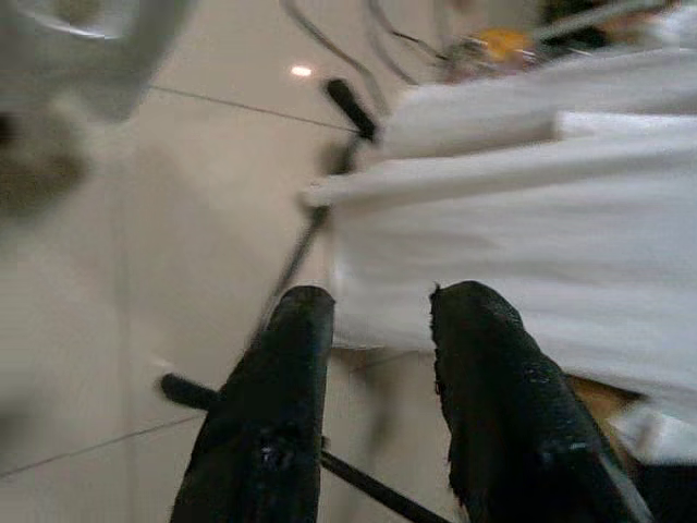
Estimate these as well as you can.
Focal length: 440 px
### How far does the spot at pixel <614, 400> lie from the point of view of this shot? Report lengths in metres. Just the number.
0.598

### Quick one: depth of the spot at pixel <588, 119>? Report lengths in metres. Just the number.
0.529

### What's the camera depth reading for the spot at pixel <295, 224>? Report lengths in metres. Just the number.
0.902

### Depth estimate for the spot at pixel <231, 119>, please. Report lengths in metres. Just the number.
0.816

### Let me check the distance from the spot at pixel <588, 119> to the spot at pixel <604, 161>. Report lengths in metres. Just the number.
0.059

